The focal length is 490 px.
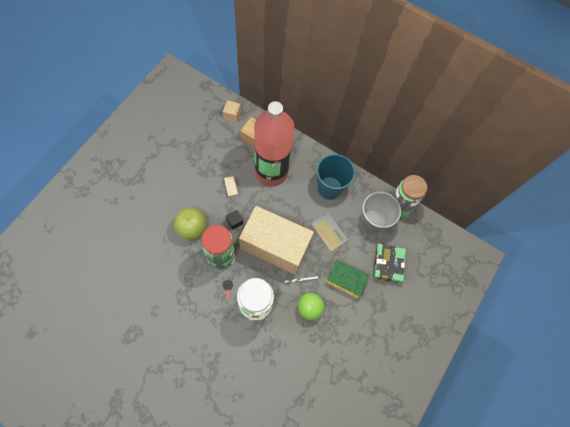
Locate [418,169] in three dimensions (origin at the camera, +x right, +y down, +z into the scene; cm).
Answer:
(48.5, -16.0, 178.7)

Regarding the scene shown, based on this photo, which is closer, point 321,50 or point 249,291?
point 249,291

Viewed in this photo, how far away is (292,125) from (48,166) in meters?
1.520

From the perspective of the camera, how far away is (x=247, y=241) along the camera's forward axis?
1.117 metres

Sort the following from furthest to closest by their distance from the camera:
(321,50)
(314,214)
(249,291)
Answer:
(321,50)
(314,214)
(249,291)

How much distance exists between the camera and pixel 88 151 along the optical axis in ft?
4.172

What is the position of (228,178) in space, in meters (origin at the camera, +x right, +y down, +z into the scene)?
(-0.146, -0.089, 1.250)

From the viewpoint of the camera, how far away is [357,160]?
1.990 metres

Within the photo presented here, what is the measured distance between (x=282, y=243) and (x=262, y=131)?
261 mm

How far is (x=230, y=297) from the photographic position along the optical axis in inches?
45.86

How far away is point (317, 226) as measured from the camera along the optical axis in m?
1.236

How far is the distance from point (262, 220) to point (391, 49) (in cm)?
63.4

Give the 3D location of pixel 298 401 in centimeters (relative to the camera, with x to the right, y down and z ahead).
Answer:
(2.9, 41.6, 109.8)

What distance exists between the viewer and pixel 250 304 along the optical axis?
1034mm

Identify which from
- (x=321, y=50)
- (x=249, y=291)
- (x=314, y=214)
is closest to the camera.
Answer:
(x=249, y=291)

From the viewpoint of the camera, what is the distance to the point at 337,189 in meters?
1.162

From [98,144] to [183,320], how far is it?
1.716 feet

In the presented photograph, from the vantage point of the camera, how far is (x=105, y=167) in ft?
4.131

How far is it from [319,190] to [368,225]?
15.4 cm

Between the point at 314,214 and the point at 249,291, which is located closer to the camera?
the point at 249,291

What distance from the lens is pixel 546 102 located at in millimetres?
1218

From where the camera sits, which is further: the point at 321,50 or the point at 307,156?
the point at 321,50

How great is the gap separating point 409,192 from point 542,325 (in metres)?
1.269
